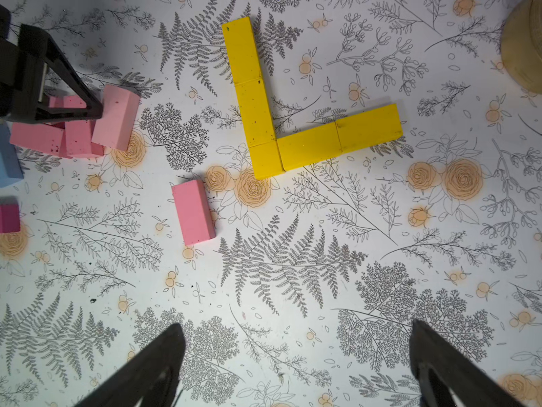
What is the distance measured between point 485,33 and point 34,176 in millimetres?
516

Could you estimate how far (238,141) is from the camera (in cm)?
25.6

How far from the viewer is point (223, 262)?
0.848 feet

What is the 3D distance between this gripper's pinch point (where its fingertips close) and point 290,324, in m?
0.167

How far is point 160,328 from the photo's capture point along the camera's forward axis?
27.1 cm

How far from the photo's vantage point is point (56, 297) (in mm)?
293

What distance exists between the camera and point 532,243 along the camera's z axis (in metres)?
0.202

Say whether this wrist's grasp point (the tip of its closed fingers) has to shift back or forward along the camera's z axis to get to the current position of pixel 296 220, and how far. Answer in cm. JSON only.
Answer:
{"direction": "forward", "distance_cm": 15.0}

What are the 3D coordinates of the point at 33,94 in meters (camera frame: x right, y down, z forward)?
(-0.178, -0.077, 0.194)

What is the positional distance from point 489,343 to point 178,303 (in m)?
0.331

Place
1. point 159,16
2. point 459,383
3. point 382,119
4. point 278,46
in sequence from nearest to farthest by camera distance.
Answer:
point 459,383, point 382,119, point 278,46, point 159,16

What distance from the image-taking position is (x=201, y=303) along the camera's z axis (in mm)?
262

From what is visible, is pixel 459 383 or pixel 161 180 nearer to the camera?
pixel 459 383

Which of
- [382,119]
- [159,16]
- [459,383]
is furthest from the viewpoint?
[159,16]

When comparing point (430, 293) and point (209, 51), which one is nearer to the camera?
point (430, 293)

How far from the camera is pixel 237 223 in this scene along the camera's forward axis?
256 mm

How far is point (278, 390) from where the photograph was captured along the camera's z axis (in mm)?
247

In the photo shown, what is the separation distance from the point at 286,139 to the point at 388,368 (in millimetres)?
246

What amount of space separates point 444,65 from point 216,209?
0.912 ft

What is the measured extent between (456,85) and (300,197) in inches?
7.58

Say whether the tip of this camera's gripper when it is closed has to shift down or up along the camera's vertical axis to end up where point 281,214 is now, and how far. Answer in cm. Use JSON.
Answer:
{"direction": "up", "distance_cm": 4.0}

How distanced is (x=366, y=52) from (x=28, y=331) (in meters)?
0.482

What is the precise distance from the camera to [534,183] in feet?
0.661

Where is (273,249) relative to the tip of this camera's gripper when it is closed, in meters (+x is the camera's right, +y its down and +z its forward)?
(-0.006, -0.004, 0.154)

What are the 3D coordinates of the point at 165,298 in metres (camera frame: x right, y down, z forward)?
(-0.117, 0.099, 0.270)

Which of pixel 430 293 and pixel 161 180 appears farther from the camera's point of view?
pixel 161 180

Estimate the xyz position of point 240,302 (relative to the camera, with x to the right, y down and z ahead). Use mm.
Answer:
(-32, 101, 255)
